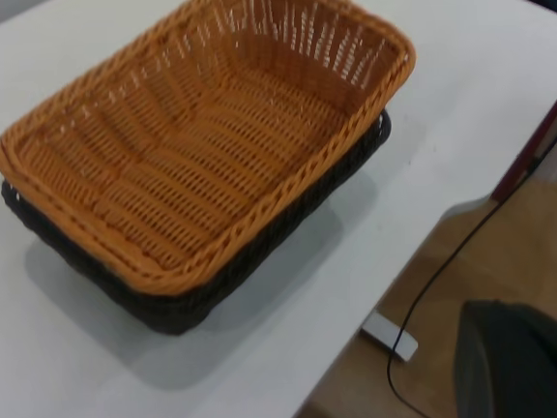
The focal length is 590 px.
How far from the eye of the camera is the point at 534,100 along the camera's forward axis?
2.357 feet

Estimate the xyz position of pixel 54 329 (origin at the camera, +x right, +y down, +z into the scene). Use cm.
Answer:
(-18.4, 9.9, 48.9)

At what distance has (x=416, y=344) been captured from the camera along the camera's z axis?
51.19 inches

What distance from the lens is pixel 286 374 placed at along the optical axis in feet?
1.574

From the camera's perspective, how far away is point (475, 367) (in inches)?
3.94

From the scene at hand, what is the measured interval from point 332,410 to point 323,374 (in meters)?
0.778

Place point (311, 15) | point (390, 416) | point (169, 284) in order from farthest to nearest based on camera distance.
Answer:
1. point (390, 416)
2. point (311, 15)
3. point (169, 284)

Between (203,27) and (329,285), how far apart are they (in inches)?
10.60

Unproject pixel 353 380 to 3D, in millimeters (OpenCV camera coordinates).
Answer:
(158, 363, 1254)

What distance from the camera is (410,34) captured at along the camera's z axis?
2.579 feet

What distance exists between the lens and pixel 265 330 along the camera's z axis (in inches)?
19.82

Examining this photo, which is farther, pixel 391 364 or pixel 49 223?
pixel 391 364

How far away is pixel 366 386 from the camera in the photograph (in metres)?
1.250

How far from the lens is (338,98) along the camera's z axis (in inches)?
23.20

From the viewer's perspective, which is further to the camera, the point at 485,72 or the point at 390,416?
the point at 390,416

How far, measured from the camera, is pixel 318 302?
0.524 metres

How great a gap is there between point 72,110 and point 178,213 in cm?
12.2

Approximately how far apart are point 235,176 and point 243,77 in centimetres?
13.2

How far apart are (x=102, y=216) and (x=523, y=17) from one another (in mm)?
651

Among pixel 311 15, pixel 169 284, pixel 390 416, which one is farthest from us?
pixel 390 416

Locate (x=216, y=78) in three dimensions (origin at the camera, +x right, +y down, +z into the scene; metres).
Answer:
(-0.064, -0.133, 0.606)

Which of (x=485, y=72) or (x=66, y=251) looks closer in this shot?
(x=66, y=251)

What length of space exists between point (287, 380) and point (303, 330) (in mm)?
47
